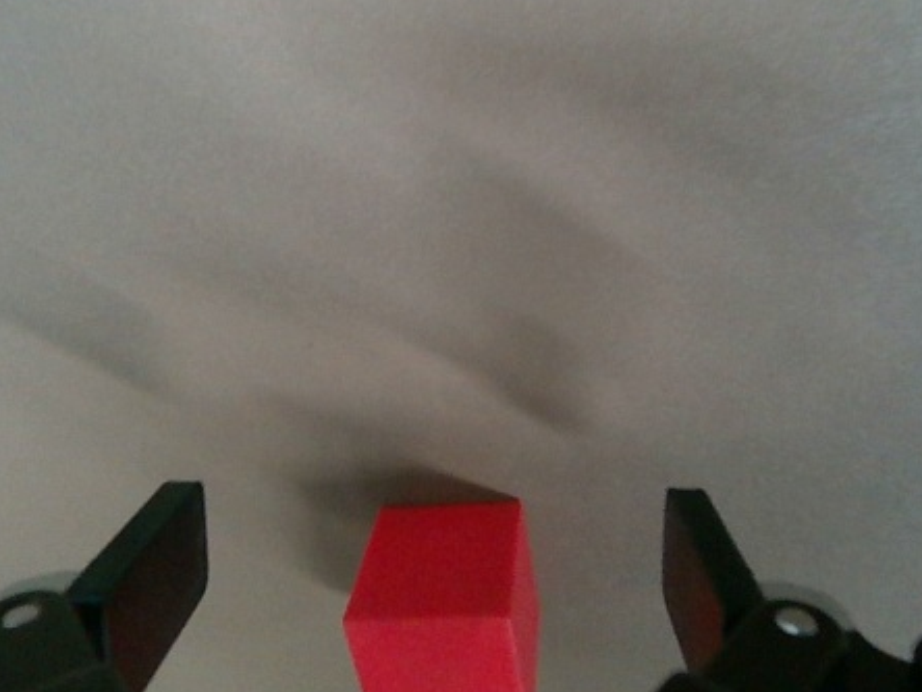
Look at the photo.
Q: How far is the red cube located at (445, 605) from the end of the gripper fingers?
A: 1.7 centimetres
